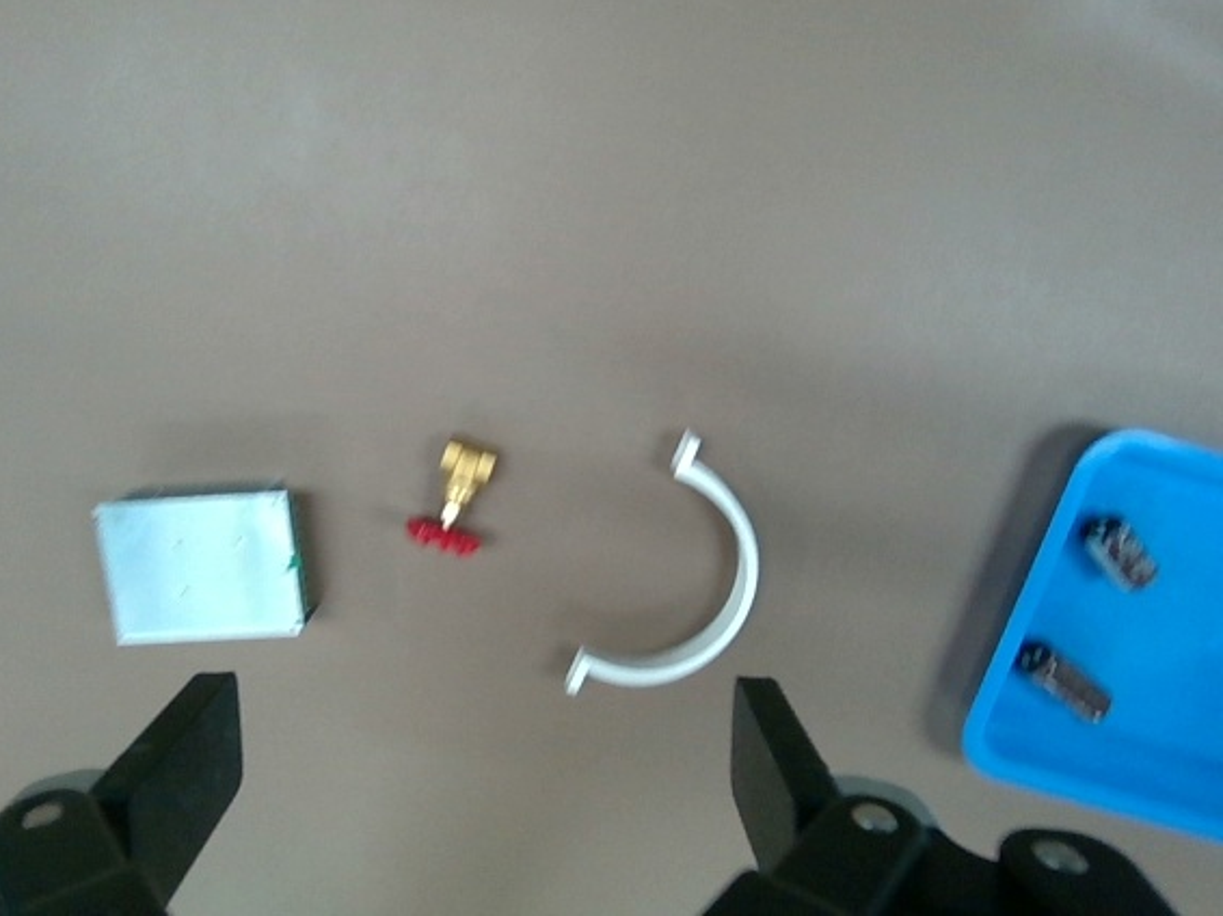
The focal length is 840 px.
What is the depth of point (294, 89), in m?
0.54
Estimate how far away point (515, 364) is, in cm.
57.1
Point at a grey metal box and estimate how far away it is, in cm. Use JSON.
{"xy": [199, 564], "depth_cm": 56.1}
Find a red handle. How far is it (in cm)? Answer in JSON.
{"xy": [444, 536], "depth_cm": 55.2}
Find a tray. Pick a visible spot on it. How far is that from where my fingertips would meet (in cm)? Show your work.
Where the fingertips would meet: pixel (486, 723), depth ≈ 16.4 cm
Tray: pixel (1051, 744), depth ≈ 61.2 cm
Forward = object depth - fingertip depth = 61.2 - 16.4 = 44.8 cm
Right of the fingertips ≈ 38.9 cm
Down from the fingertips ≈ 18.7 cm
Distance = √(forward² + right² + down²) = √(44.8² + 38.9² + 18.7²) = 62.2 cm
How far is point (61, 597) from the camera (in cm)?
60.6
